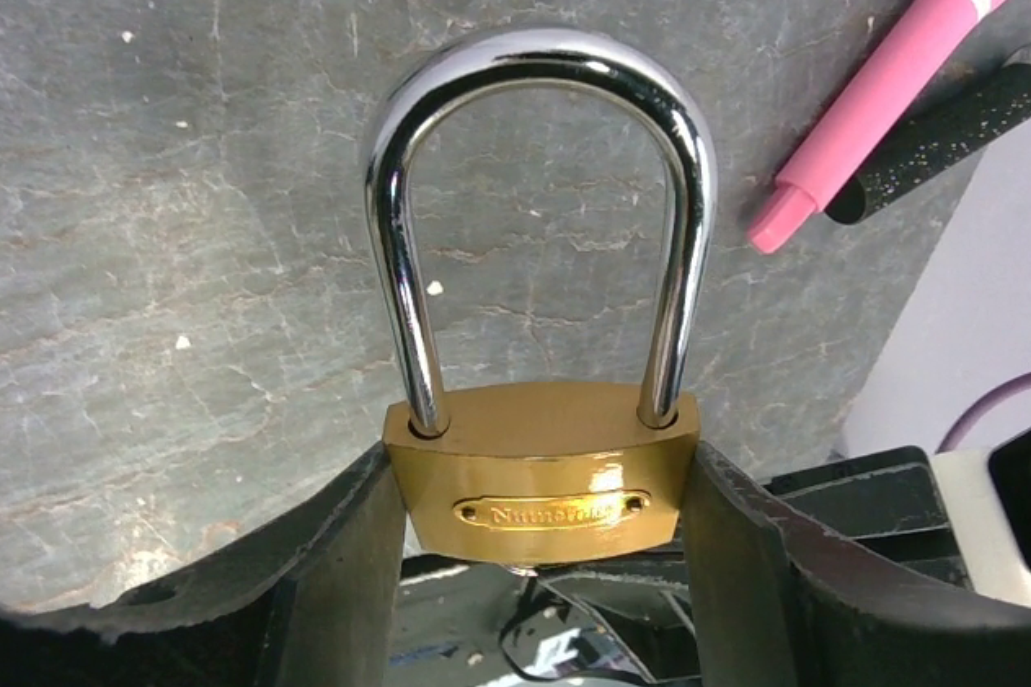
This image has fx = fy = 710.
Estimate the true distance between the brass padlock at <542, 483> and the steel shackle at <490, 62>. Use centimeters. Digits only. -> 7.1
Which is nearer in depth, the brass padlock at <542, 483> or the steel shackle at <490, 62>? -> steel shackle
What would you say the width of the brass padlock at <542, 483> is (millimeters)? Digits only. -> 48
